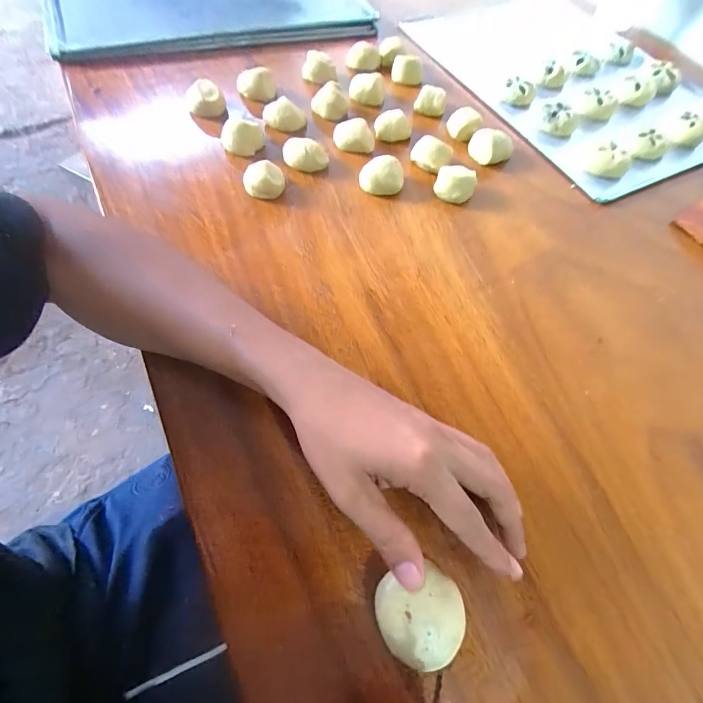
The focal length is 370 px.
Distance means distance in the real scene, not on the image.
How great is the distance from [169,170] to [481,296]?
0.368 meters

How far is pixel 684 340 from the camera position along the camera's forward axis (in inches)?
13.05

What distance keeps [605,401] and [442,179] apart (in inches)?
10.55

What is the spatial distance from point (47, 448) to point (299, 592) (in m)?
1.097

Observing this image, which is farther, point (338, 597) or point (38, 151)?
point (38, 151)

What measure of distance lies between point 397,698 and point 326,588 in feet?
0.218

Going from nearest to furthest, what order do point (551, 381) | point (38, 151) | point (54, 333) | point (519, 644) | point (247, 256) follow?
point (519, 644)
point (551, 381)
point (247, 256)
point (54, 333)
point (38, 151)

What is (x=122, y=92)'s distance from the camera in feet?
1.519

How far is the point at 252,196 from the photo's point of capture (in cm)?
38.4

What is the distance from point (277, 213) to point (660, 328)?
377mm

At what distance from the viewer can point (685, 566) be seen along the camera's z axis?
0.251m

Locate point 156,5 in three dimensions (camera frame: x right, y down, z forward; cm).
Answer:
(-27.6, -48.9, 52.5)

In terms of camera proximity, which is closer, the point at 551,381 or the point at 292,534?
the point at 292,534

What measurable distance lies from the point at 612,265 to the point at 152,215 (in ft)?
1.511

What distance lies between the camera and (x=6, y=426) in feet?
3.323

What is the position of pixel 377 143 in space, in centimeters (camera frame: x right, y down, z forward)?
(3.2, -25.2, 45.1)

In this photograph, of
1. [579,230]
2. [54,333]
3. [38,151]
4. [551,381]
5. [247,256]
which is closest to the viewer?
[551,381]

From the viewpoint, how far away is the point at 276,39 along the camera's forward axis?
53.3 cm

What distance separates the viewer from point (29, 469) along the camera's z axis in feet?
3.173

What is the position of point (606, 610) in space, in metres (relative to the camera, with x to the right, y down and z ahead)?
(0.160, 0.163, 0.234)

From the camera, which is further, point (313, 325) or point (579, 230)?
point (579, 230)

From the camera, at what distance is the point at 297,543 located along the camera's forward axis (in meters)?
0.243

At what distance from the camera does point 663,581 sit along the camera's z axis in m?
0.246
